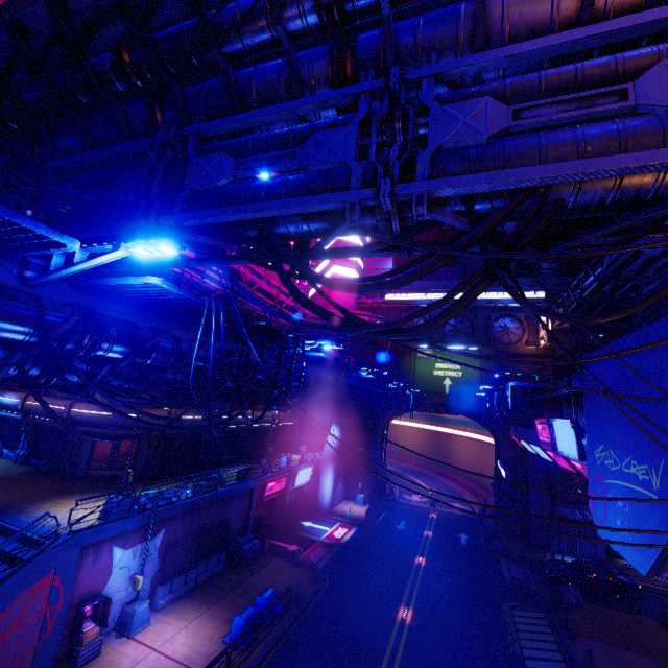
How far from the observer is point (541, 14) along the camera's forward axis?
5387 millimetres

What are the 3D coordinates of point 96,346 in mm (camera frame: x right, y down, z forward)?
(-5635, 285, 7926)

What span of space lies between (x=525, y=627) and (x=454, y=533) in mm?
13655

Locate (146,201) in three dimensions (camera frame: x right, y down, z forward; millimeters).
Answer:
(-4174, -2942, 7441)

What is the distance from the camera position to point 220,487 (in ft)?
69.8

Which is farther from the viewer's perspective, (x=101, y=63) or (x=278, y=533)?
(x=278, y=533)

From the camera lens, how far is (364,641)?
15898mm

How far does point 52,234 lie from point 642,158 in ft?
24.3

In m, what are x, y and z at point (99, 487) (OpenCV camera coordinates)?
(-13.90, 9.13, 19.81)

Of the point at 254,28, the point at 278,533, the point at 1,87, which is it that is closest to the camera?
the point at 254,28

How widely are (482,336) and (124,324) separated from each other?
3945 centimetres

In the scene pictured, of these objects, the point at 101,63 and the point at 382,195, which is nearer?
the point at 382,195

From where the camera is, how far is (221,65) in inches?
278

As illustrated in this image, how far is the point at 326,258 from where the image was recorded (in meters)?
6.52

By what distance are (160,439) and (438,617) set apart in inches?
805

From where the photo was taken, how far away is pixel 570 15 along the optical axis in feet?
17.3

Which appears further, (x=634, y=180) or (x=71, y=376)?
(x=71, y=376)

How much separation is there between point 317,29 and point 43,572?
1836 centimetres

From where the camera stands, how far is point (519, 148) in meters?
5.23

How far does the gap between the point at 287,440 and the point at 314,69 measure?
39243 mm

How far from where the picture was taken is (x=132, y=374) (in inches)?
393

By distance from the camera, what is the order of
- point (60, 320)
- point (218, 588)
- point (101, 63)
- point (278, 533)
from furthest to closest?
1. point (278, 533)
2. point (218, 588)
3. point (101, 63)
4. point (60, 320)

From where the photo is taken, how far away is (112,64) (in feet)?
25.3
